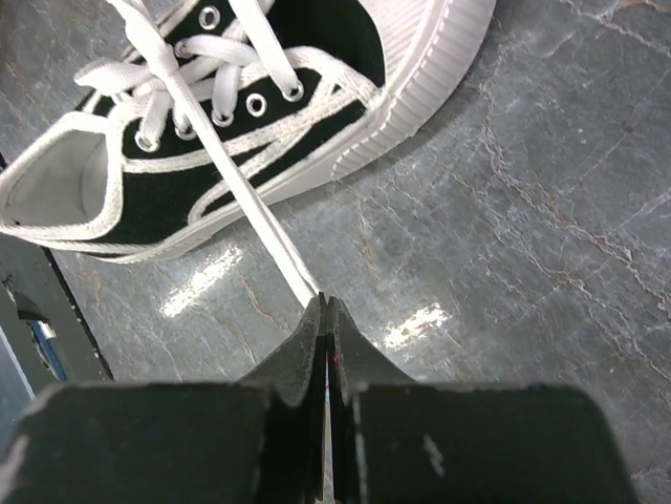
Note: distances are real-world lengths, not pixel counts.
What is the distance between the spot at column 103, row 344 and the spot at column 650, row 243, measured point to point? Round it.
approx 14 in
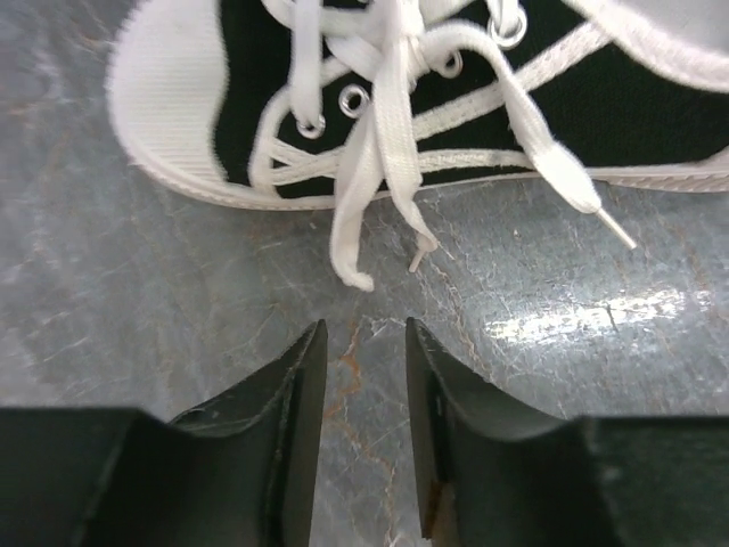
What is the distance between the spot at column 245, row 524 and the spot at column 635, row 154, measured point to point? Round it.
approx 5 in
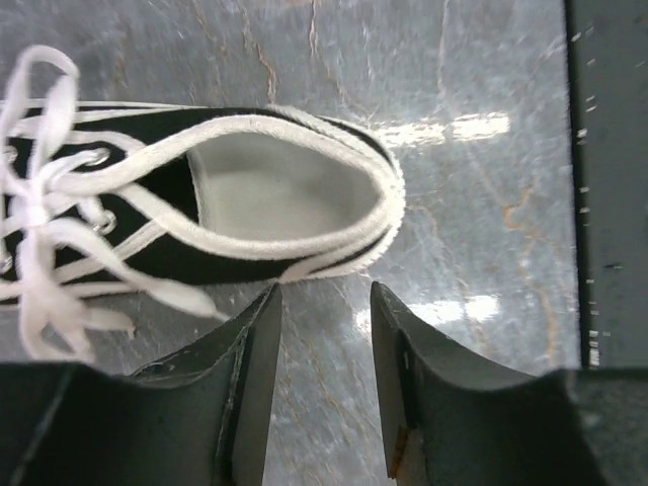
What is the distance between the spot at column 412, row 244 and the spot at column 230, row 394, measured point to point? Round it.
approx 7 in
